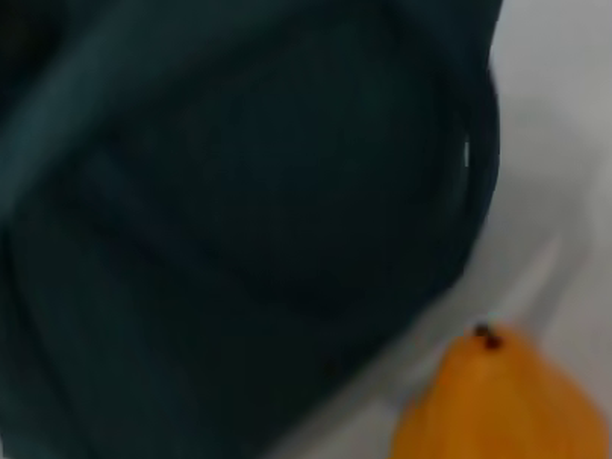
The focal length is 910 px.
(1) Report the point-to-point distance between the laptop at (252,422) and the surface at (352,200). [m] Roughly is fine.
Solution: I don't see any laptop in this image.
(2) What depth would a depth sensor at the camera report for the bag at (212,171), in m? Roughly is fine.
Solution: Roughly 0.28 m from the viewpoint.
